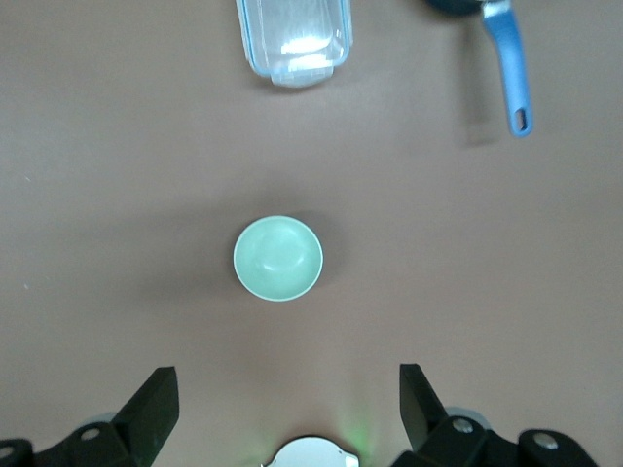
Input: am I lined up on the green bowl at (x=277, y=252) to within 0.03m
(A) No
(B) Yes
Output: A
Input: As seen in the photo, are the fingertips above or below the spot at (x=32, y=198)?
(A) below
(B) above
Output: A
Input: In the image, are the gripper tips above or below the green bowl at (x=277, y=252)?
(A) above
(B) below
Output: B
